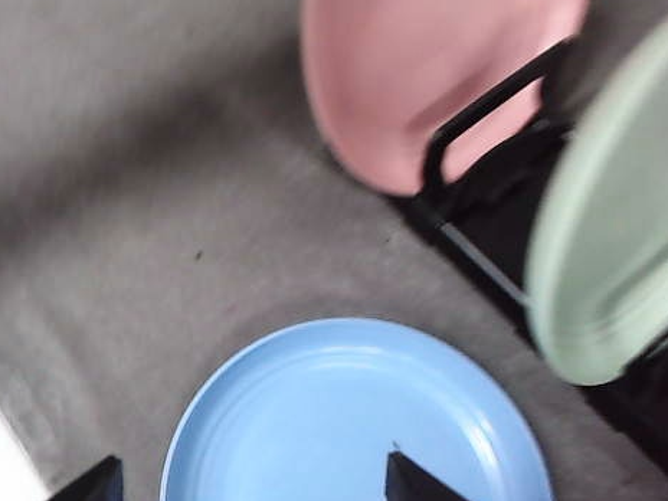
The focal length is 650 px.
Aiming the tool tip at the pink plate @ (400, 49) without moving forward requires 3 in to the right and 3 in up.
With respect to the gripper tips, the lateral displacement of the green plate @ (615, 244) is 7 in to the right.
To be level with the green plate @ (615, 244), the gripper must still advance 8 in.
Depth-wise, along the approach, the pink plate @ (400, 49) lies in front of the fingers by 12 in.
